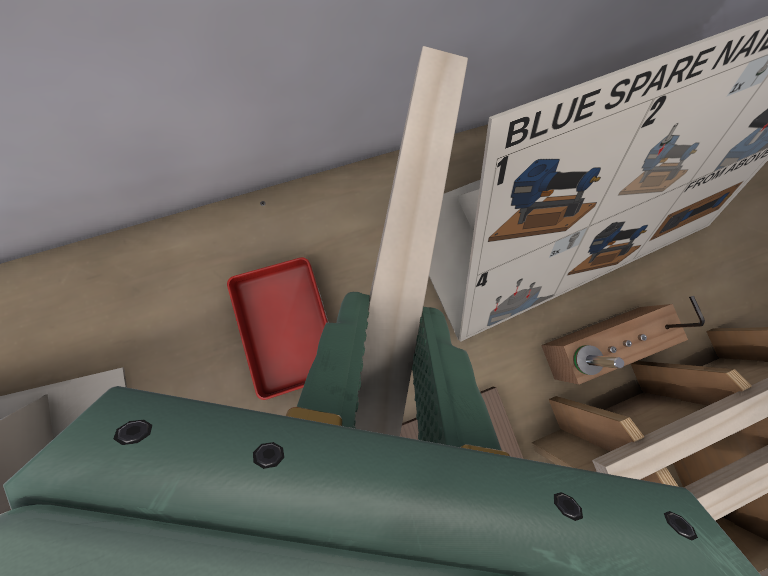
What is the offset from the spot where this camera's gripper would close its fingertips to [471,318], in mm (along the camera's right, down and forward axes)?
(101, 22, 260)

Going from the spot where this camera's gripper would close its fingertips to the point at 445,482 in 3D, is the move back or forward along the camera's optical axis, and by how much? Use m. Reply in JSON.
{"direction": "back", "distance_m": 0.095}

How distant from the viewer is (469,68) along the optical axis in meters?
0.369

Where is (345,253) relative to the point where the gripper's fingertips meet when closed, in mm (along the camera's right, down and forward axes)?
(-54, -60, 307)

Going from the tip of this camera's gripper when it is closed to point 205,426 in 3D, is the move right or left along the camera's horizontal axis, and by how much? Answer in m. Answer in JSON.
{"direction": "left", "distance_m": 0.032}

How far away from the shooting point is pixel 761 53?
0.267 metres

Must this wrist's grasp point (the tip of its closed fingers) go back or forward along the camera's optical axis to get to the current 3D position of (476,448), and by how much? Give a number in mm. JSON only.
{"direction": "back", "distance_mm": 72}

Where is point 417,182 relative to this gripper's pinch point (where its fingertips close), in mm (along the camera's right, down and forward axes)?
(12, -60, -2)

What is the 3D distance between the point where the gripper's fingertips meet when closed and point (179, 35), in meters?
0.240

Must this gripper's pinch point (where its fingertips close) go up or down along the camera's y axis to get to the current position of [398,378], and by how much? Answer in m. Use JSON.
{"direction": "down", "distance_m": 0.022}

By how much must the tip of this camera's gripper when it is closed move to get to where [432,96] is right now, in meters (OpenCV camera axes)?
(0.019, -0.101, 0.005)

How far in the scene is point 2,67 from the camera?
8.29 inches

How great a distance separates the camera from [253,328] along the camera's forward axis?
1.411ft

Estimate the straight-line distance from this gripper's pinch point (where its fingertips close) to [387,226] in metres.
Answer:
0.040

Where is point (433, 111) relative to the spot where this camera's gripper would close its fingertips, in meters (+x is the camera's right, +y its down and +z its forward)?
(0.019, -0.093, 0.004)

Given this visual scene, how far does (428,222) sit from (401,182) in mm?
21

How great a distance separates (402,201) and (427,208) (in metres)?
0.011

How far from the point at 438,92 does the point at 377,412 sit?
142 mm

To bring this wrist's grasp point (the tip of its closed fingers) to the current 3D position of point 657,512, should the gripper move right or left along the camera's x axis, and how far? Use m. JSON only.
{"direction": "right", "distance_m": 0.045}

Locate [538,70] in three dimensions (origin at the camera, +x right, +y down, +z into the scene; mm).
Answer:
(187, -263, 419)
